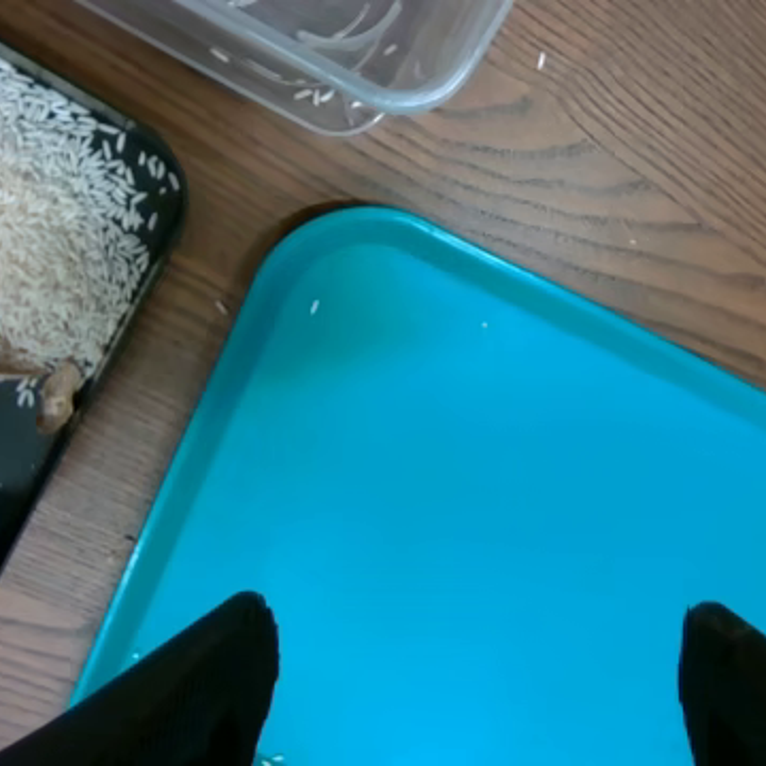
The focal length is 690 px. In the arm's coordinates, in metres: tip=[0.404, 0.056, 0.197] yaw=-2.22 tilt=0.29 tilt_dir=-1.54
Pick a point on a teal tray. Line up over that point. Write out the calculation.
Teal tray: at (486, 479)
Going straight down, the gripper lands at: (366, 338)
Gap right in the picture ~ 0.052 m
Gap up in the picture ~ -0.066 m
Picture right, in the arm's axes = (cos(yaw), sin(yaw)) = (cos(-2.22), sin(-2.22)) = (-0.605, -0.797)
Picture up, in the arm's axes = (-sin(yaw), cos(yaw)) = (0.797, -0.605)
Move = gap right * picture right + gap up * picture up = 0.052 * (-0.605, -0.797) + (-0.066) * (0.797, -0.605) = (-0.084, -0.002) m
Goal = tip + move = (0.404, 0.056) + (-0.084, -0.002) = (0.320, 0.054) m
Distance to move = sqrt((-0.084)**2 + (-0.002)**2) = 0.084 m
Lined up already (within 0.02 m)? 0.084 >= 0.02, so no
